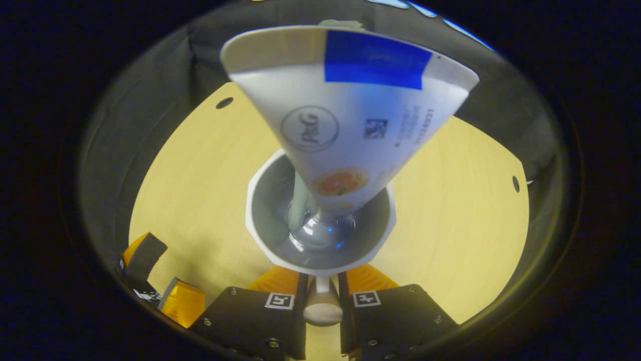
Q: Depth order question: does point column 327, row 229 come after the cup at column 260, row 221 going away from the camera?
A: Yes
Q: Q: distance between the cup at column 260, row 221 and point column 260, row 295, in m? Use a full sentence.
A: The distance of the cup at column 260, row 221 from point column 260, row 295 is about 0.049 metres.
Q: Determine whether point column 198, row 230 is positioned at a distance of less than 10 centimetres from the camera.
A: No
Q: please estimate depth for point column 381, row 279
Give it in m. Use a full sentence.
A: Point column 381, row 279 appears at a camera distance of 0.084 metres.
